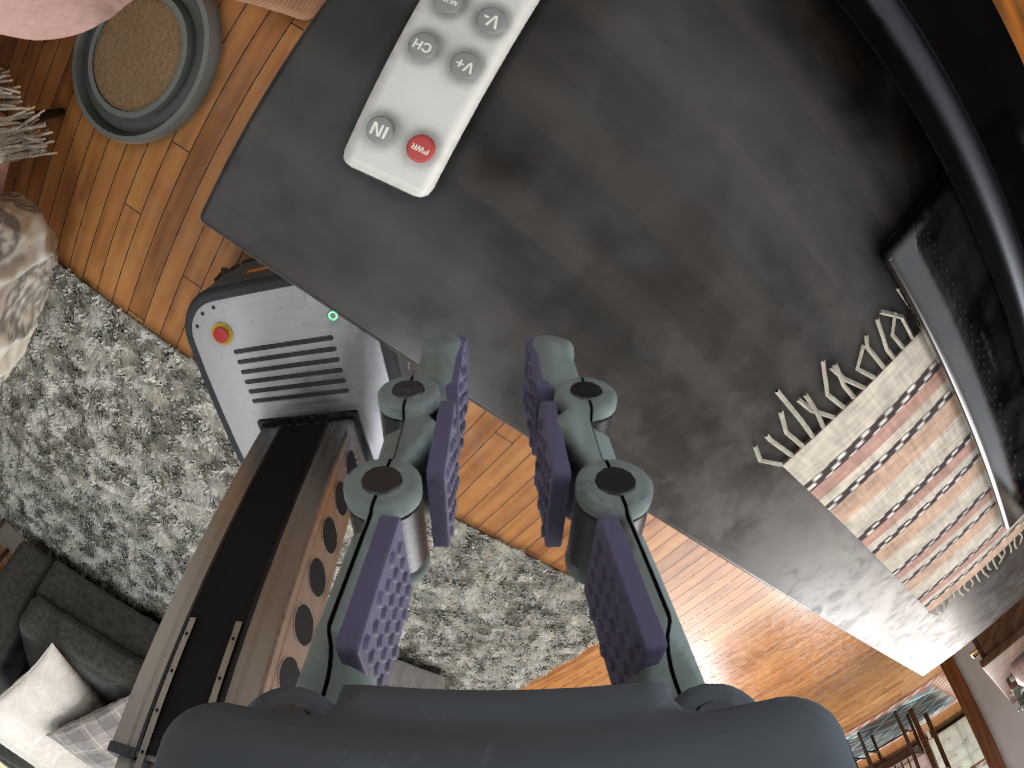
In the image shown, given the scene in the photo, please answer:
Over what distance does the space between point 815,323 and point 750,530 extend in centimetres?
19.3

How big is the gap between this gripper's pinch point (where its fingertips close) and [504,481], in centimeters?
127.8

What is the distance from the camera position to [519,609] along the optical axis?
1686mm

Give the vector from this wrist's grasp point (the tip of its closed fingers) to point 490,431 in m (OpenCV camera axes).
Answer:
(-0.049, 0.113, 1.165)

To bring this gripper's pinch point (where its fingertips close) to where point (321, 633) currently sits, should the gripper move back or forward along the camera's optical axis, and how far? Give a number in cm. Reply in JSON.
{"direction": "back", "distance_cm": 6.8}

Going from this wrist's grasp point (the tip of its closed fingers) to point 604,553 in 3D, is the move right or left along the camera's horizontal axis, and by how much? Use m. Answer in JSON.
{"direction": "right", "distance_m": 0.019}

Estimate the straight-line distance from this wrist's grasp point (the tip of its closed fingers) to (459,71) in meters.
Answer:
0.16

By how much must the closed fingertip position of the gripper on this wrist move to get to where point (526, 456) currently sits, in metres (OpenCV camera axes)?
(0.041, 0.182, 1.209)

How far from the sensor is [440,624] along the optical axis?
1721 millimetres

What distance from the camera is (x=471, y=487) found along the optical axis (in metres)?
1.40

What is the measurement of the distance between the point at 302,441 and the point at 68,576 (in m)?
1.70

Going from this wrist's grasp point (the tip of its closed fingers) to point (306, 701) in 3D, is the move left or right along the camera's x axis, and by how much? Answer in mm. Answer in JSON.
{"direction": "left", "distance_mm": 22}

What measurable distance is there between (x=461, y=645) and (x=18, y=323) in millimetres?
1756

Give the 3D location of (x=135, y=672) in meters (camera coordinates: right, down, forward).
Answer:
(-1.447, 1.109, 1.446)

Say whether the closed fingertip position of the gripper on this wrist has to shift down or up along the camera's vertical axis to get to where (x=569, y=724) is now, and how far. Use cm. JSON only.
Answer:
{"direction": "down", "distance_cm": 3.0}

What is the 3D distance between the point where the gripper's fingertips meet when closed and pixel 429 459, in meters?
0.04

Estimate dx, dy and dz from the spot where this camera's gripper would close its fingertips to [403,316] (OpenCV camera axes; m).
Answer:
(-0.059, -0.044, 0.160)

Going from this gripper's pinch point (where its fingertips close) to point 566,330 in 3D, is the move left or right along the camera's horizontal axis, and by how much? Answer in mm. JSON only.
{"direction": "right", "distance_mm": 36}

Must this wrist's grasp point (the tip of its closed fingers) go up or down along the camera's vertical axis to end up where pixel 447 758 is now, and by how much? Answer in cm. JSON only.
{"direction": "down", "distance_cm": 3.0}

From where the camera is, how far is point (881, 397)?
1.103ft
